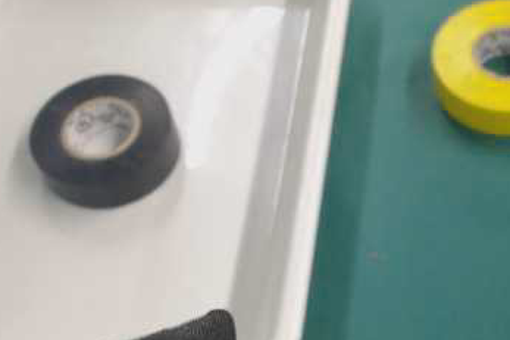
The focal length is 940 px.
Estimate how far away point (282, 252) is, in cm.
39.9
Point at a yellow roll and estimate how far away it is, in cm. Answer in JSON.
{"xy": [507, 103], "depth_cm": 44.7}
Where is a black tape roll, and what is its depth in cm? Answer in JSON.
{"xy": [102, 140], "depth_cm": 45.9}
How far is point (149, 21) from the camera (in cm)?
50.5
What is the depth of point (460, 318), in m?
0.411
